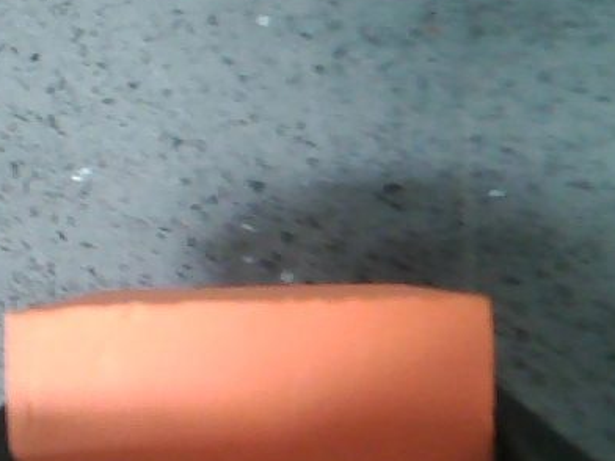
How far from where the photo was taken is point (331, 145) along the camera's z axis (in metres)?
0.188

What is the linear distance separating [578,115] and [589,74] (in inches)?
0.40

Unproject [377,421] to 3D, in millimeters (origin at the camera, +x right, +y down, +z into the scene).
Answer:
(8, 22, 92)

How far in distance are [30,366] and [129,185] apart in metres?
0.101

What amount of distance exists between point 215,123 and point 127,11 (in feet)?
0.122

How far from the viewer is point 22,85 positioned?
0.629 feet

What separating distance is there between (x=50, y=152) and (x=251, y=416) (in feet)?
0.401

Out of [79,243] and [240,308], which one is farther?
[79,243]

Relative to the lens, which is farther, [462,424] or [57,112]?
[57,112]

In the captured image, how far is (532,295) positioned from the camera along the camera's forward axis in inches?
7.25

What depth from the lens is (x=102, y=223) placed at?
188mm

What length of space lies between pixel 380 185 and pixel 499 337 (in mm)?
44

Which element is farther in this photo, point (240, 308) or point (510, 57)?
point (510, 57)

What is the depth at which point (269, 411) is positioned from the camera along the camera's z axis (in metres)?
0.091

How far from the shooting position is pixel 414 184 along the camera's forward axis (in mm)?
187

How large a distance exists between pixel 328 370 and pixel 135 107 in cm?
11.8

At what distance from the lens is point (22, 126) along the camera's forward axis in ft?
0.626

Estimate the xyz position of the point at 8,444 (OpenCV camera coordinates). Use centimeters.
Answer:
(-3.5, 2.5, 9.0)

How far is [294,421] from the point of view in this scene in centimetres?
9.1

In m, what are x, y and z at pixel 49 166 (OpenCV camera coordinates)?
(-0.065, -0.016, 0.190)

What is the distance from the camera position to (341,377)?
0.092 metres
